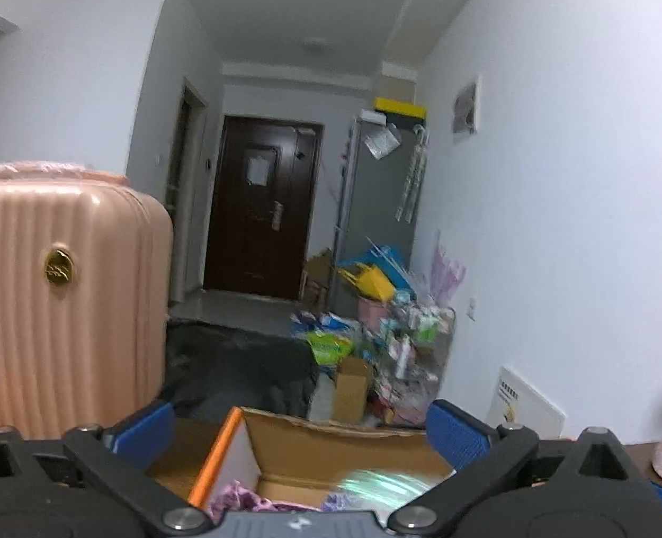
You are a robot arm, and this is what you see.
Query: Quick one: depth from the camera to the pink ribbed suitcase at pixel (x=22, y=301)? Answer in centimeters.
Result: 22.5 centimeters.
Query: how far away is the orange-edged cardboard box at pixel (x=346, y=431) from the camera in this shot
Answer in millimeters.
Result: 302 millimeters.
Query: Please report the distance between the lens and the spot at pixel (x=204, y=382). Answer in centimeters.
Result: 101.8 centimeters.
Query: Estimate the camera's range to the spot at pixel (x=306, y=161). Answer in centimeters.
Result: 445.7 centimeters.
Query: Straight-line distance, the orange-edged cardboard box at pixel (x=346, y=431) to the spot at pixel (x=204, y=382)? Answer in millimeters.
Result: 821 millimeters.
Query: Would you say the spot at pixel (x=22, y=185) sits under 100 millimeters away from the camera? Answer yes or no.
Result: No.
